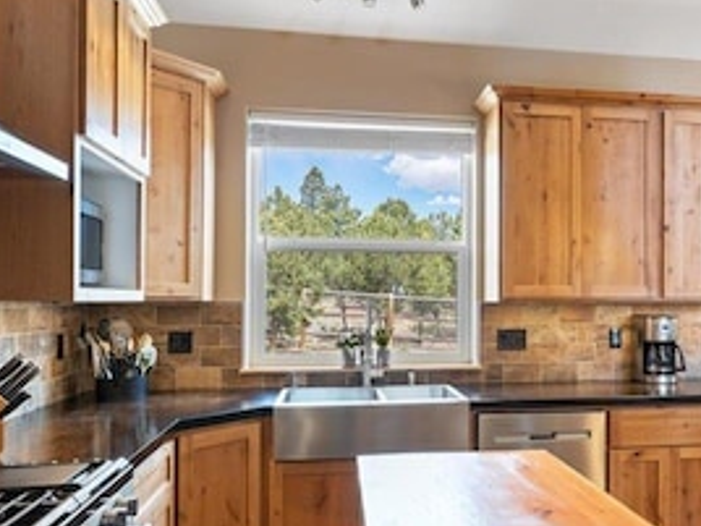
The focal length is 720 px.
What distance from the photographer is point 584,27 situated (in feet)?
12.6

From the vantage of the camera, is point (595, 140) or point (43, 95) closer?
point (43, 95)

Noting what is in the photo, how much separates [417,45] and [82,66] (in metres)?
2.13

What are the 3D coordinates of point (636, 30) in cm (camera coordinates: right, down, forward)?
(160, -128, 386)

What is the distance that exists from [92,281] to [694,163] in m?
2.91

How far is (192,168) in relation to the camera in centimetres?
353

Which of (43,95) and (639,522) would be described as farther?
(43,95)

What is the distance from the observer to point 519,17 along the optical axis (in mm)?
3794

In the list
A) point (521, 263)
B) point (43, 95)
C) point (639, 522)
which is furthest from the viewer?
point (521, 263)

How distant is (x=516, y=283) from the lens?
355 centimetres

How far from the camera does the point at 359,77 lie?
3928 mm

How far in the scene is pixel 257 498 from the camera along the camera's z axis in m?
3.05

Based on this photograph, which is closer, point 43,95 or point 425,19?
point 43,95

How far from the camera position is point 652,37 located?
391 cm

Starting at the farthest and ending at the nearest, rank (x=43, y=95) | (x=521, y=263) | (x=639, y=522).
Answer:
1. (x=521, y=263)
2. (x=43, y=95)
3. (x=639, y=522)

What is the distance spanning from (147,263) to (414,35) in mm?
1841

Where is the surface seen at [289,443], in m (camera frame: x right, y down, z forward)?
(-0.23, 0.76, 3.05)

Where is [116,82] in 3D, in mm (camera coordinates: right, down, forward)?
(-752, -595, 2587)

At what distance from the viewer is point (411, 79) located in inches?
155

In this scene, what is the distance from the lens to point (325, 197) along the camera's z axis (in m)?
3.95

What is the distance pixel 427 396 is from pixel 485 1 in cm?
203

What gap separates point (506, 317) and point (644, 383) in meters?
0.82

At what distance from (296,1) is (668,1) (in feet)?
6.36
